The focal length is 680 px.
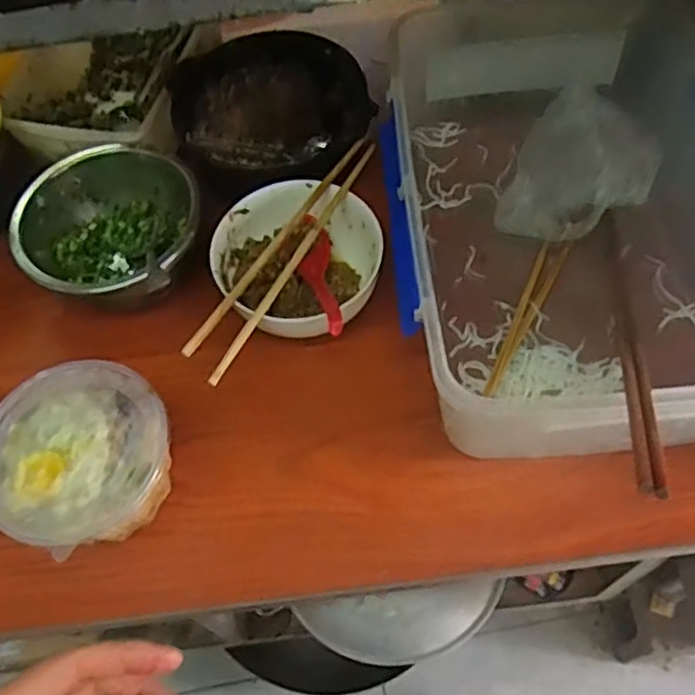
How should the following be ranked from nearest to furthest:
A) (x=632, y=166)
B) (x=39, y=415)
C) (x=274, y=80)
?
1. (x=39, y=415)
2. (x=632, y=166)
3. (x=274, y=80)

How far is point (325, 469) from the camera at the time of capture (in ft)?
1.944

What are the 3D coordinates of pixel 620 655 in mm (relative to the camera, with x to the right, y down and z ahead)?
(488, 549, 1220)

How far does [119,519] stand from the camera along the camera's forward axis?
0.504 metres

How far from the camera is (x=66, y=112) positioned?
2.670 ft

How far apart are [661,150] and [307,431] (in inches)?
17.32

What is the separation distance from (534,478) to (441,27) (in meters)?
0.470

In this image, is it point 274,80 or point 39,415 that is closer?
point 39,415

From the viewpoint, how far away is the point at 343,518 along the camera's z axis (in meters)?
0.578

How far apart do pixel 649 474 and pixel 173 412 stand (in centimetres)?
40.7

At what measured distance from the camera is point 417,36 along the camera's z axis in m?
0.714

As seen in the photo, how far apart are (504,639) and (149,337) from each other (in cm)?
100.8

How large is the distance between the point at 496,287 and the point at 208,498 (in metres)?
0.329

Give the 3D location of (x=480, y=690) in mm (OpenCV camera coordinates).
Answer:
(248, 637, 1271)

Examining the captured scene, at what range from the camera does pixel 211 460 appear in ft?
1.970

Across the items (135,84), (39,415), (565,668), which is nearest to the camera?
(39,415)

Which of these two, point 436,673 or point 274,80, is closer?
point 274,80

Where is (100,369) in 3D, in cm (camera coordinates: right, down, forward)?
(-20.1, 1.8, 55.6)

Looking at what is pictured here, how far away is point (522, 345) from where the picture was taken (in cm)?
61.0

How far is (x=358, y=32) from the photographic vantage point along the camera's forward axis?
0.831 metres

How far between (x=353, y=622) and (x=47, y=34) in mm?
769

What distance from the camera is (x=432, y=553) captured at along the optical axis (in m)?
0.562
